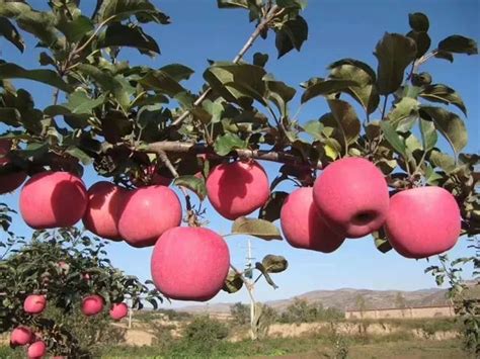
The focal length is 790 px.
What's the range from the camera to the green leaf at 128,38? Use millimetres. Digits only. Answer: 952
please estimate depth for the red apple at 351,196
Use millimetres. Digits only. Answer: 827
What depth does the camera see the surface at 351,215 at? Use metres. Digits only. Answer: 0.837
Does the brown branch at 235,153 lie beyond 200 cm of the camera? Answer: no
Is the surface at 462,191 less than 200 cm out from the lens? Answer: yes
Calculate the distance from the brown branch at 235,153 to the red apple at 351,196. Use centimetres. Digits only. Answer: 15.1
